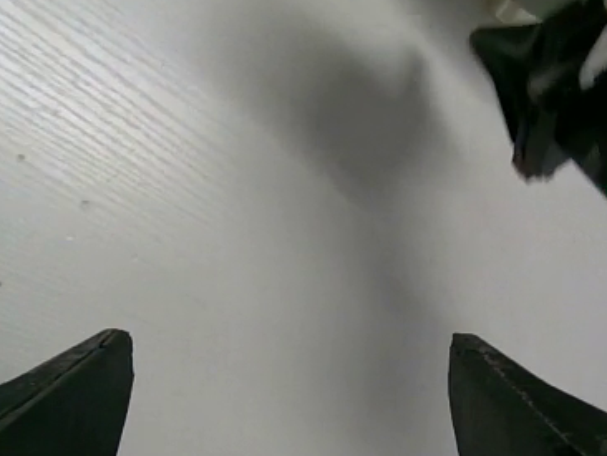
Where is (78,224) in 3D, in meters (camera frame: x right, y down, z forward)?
(-0.105, -0.001, 0.306)

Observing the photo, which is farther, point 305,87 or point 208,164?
point 305,87

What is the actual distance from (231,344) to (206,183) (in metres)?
0.09

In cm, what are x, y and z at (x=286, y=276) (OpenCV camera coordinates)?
(-1.0, 2.8, 37.6)

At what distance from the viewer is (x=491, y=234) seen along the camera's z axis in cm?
48.1

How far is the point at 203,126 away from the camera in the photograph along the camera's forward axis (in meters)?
0.34

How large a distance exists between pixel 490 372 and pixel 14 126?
0.24m

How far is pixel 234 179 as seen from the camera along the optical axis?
353mm

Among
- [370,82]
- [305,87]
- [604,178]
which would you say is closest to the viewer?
[604,178]

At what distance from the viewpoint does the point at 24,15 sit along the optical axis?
0.942 feet

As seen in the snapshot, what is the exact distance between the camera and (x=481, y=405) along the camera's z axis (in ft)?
0.39

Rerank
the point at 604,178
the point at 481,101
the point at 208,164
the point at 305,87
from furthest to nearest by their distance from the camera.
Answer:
the point at 481,101
the point at 305,87
the point at 208,164
the point at 604,178

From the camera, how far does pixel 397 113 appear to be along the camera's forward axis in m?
0.42

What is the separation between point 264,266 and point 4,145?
14.7 centimetres

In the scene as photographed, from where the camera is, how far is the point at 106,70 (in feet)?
1.01

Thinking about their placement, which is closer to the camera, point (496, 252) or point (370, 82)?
point (370, 82)

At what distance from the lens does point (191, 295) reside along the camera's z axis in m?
0.34

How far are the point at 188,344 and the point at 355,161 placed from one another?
0.15m

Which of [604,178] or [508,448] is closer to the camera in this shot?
[508,448]

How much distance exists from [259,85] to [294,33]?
0.04 metres

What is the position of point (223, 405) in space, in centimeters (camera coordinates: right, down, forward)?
(-4.5, 9.9, 35.7)

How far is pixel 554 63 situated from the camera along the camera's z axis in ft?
0.91

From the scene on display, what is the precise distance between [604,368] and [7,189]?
1.735 ft
